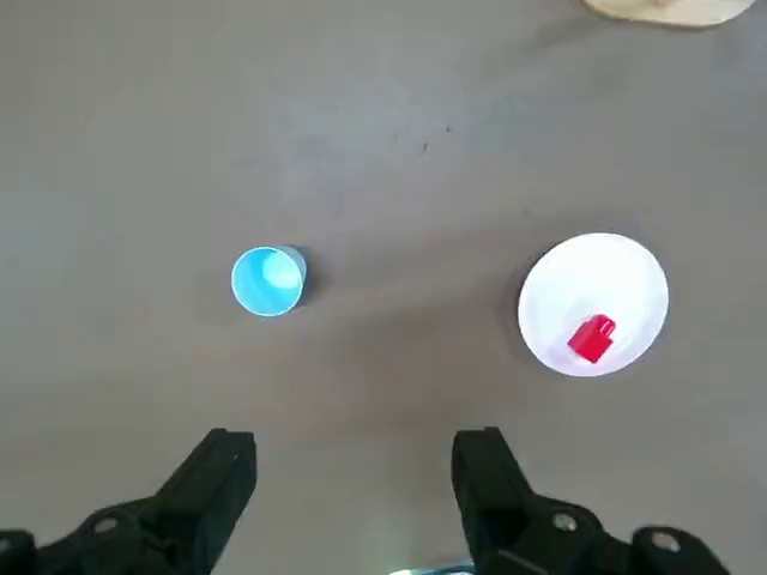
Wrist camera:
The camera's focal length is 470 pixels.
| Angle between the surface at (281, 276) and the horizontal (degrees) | 3 |
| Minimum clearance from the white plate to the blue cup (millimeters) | 258 |
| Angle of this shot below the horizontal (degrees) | 77 |
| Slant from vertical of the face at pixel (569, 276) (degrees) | 89 |
